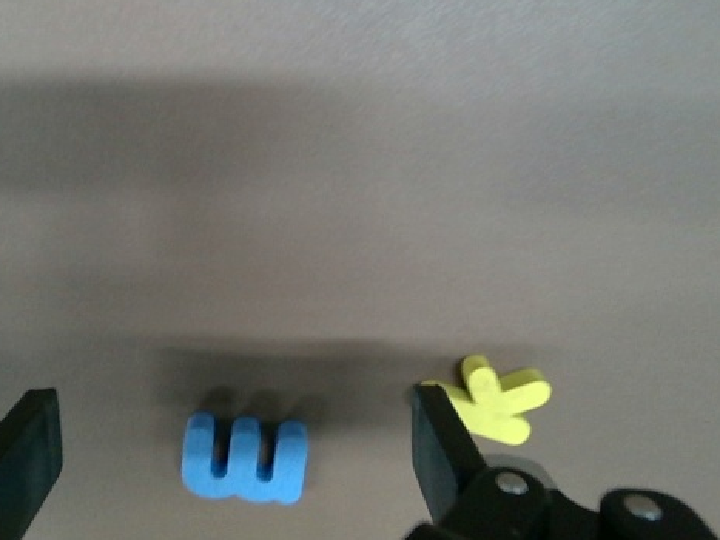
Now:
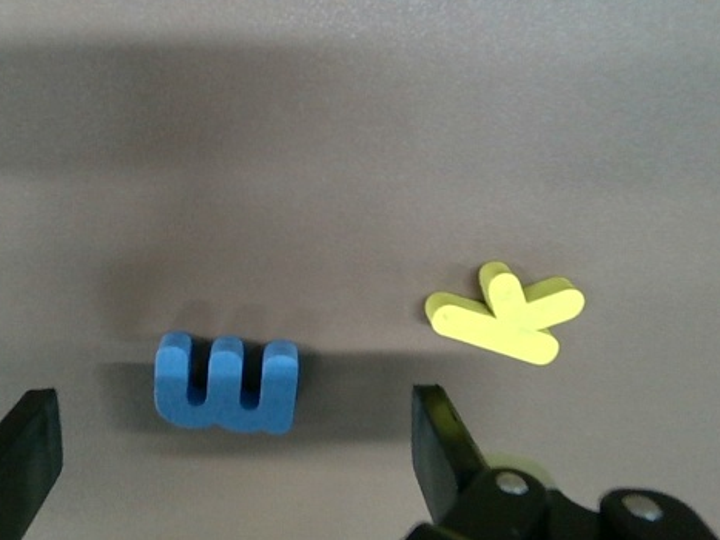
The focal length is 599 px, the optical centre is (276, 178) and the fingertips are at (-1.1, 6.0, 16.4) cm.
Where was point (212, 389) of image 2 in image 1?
[232, 464]
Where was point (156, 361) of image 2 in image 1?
[184, 437]
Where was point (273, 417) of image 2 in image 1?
[285, 487]
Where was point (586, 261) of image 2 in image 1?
[552, 355]
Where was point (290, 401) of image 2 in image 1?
[300, 472]
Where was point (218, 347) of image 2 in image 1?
[238, 428]
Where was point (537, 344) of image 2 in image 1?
[511, 427]
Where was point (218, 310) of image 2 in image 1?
[237, 394]
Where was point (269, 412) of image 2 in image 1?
[281, 483]
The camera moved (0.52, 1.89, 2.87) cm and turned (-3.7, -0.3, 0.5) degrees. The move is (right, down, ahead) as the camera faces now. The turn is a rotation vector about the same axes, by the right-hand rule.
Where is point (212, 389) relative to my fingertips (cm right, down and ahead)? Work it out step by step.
In image 1: (232, 464)
Lens distortion: small
With the camera's turn undone = (232, 464) rotated by (3.7, 0.3, -0.5) degrees = (239, 418)
Parallax in y = 418 - 389 = 29 px
Pixels from centre = 418 - 178 = 240 px
Depth = (focal length * move down - pixels from centre * move ahead) / parallax = (599 * 1.89 - 240 * 2.87) / 29 = (1132.11 - 688.8) / 29 = 443.31 / 29 = 15.3 cm
Right of the camera = (x - centre x) * depth / focal length = (212 - 276) * 15.3 / 599 = -1.6 cm
Down from the camera = (y - centre y) * depth / focal length = (389 - 178) * 15.3 / 599 = 5.4 cm
Offset = (right, down, depth) - fingertips = (-1.6, 5.4, 15.3) - (-1.1, 6.0, 16.4) = (-0.5, -0.6, -1.1) cm
Would the fingertips close on that exact spot? yes
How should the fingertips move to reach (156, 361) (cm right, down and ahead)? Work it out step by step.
In image 1: (184, 437)
Lens distortion: small
With the camera's turn undone = (184, 437) rotated by (3.7, 0.3, -0.5) degrees = (192, 393)
Parallax in x = 192 - 156 = 36 px
Pixels from centre = 192 - 276 = -84 px
Depth = (focal length * move right - pixels from centre * move ahead) / parallax = (599 * 0.52 - (-84) * 2.87) / 36 = (311.48 - (-241.08)) / 36 = 552.56 / 36 = 15.3 cm
Right of the camera = (x - centre x) * depth / focal length = (156 - 276) * 15.3 / 599 = -3.1 cm
Down from the camera = (y - centre y) * depth / focal length = (361 - 178) * 15.3 / 599 = 4.7 cm
Offset = (right, down, depth) - fingertips = (-3.1, 4.7, 15.3) - (-1.1, 6.0, 16.4) = (-2.0, -1.3, -1.1) cm
Would the fingertips close on that exact spot? maybe
